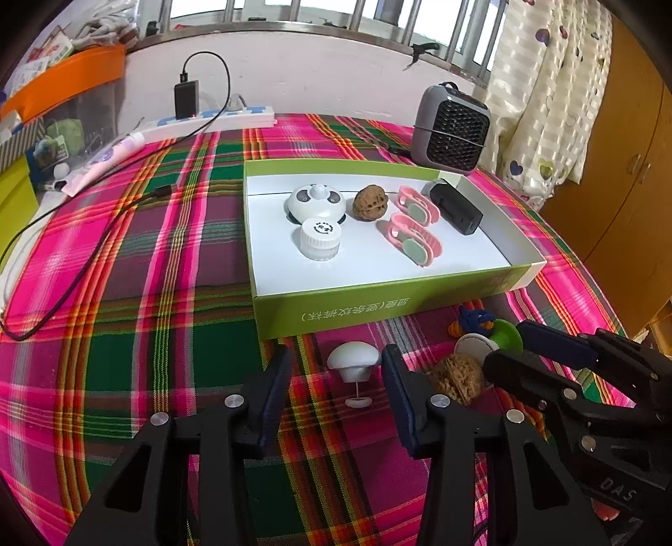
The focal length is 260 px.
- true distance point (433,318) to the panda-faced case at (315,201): 4.7 inches
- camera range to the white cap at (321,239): 6.2 inches
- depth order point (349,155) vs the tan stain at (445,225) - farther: not in this picture
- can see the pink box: false
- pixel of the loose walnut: (457,376)
